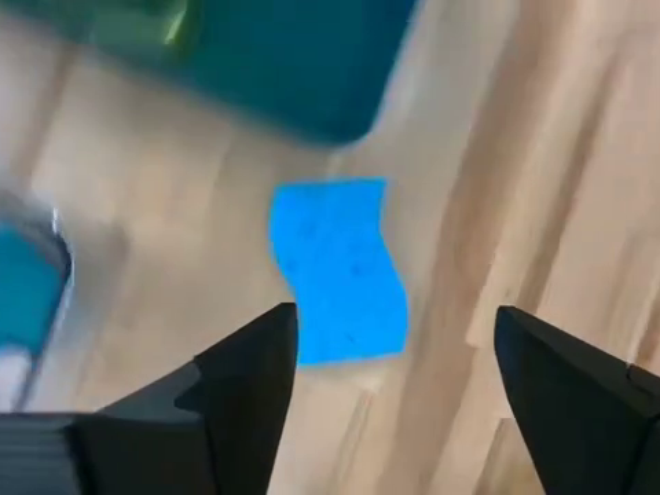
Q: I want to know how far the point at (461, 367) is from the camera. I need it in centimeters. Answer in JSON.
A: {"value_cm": 28.5}
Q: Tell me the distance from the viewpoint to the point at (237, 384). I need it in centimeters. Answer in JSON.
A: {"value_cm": 6.8}
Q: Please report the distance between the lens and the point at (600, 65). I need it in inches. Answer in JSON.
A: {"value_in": 11.3}
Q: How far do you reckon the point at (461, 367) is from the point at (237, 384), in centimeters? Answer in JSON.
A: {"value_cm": 24.6}
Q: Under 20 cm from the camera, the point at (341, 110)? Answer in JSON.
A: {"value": false}
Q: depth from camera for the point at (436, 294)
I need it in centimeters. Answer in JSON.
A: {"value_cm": 28.0}
